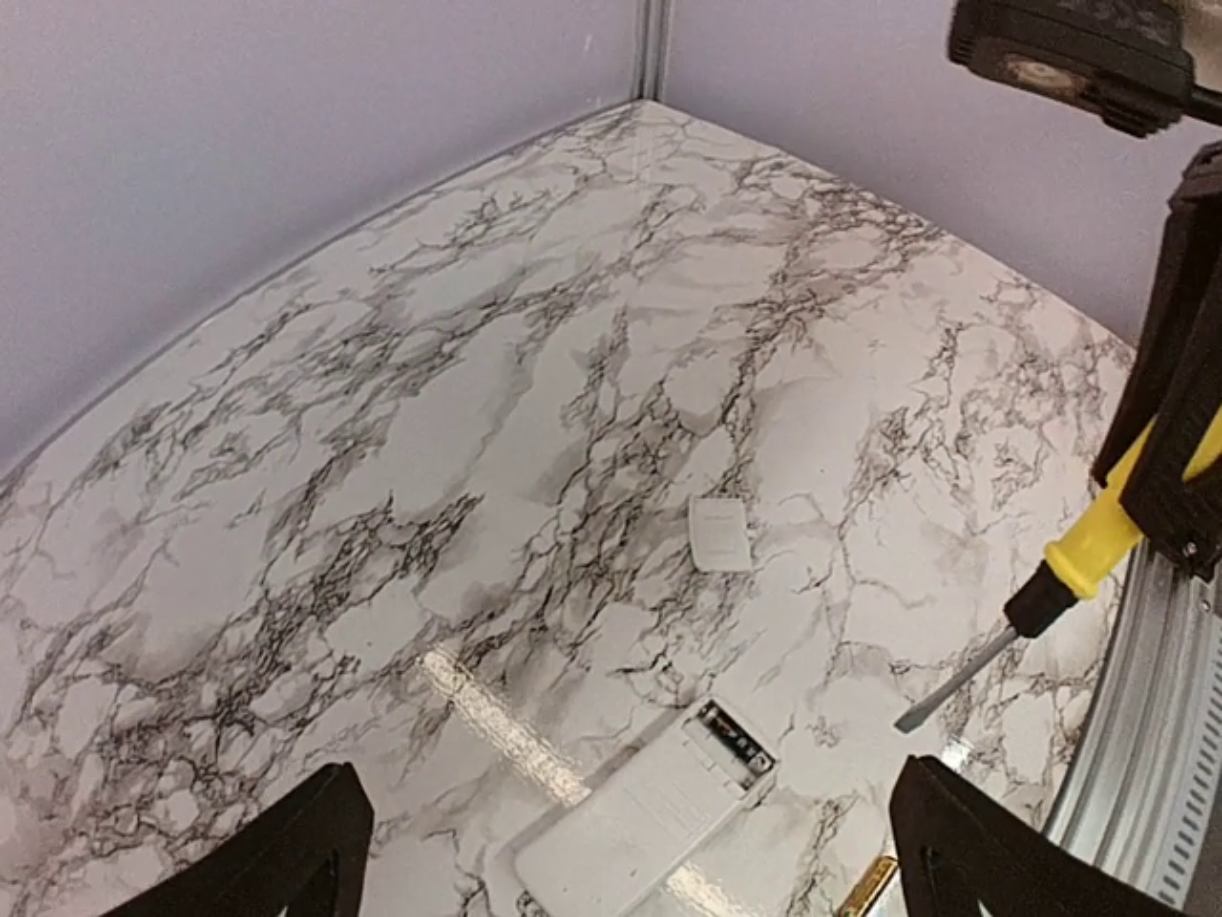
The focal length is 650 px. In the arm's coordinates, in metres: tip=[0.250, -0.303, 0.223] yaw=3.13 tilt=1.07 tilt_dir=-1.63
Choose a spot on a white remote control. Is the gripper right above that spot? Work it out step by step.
White remote control: at (631, 841)
Where the gripper would land: (600, 863)
Offset right in the image ≈ 0.013 m
Offset up in the image ≈ 0.010 m
Image right, in the arm's axes = (cos(yaw), sin(yaw)) = (cos(3.13), sin(3.13)) = (-1.000, 0.012)
Image up, in the arm's axes = (-sin(yaw), cos(yaw)) = (-0.012, -1.000)
Move = offset right × image right + offset up × image up = 0.013 × (-1.000, 0.012) + 0.010 × (-0.012, -1.000) = (-0.013, -0.010) m
Goal = tip + move = (0.250, -0.303) + (-0.013, -0.010) = (0.237, -0.313) m
Length of the move = √((-0.013)² + (-0.010)²) = 0.016 m
Lined up (within 0.02 m)? 0.016 < 0.02, so yes
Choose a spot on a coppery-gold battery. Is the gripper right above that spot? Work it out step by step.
Coppery-gold battery: at (862, 891)
Where the gripper would land: (600, 863)
Offset right in the image ≈ 0.126 m
Offset up in the image ≈ -0.023 m
Image right, in the arm's axes = (cos(yaw), sin(yaw)) = (cos(3.13), sin(3.13)) = (-1.000, 0.012)
Image up, in the arm's axes = (-sin(yaw), cos(yaw)) = (-0.012, -1.000)
Move = offset right × image right + offset up × image up = 0.126 × (-1.000, 0.012) + (-0.023) × (-0.012, -1.000) = (-0.126, 0.025) m
Goal = tip + move = (0.250, -0.303) + (-0.126, 0.025) = (0.124, -0.278) m
Length of the move = √((-0.126)² + 0.025²) = 0.128 m
Lined up (within 0.02 m)? 0.128 ≥ 0.02, so no
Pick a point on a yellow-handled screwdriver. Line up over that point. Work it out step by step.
Yellow-handled screwdriver: at (1077, 562)
Where the gripper would land: (600, 863)
Offset right in the image ≈ 0.109 m
Offset up in the image ≈ 0.046 m
Image right, in the arm's axes = (cos(yaw), sin(yaw)) = (cos(3.13), sin(3.13)) = (-1.000, 0.012)
Image up, in the arm's axes = (-sin(yaw), cos(yaw)) = (-0.012, -1.000)
Move = offset right × image right + offset up × image up = 0.109 × (-1.000, 0.012) + 0.046 × (-0.012, -1.000) = (-0.110, -0.045) m
Goal = tip + move = (0.250, -0.303) + (-0.110, -0.045) = (0.140, -0.348) m
Length of the move = √((-0.110)² + (-0.045)²) = 0.119 m
Already lined up (within 0.02 m)? 0.119 ≥ 0.02, so no
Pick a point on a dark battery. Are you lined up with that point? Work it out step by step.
Dark battery: at (736, 742)
Where the gripper would land: (600, 863)
Offset right in the image ≈ 0.064 m
Offset up in the image ≈ 0.058 m
Image right, in the arm's axes = (cos(yaw), sin(yaw)) = (cos(3.13), sin(3.13)) = (-1.000, 0.012)
Image up, in the arm's axes = (-sin(yaw), cos(yaw)) = (-0.012, -1.000)
Move = offset right × image right + offset up × image up = 0.064 × (-1.000, 0.012) + 0.058 × (-0.012, -1.000) = (-0.065, -0.057) m
Goal = tip + move = (0.250, -0.303) + (-0.065, -0.057) = (0.185, -0.360) m
Length of the move = √((-0.065)² + (-0.057)²) = 0.086 m
Lined up (within 0.02 m)? 0.086 ≥ 0.02, so no
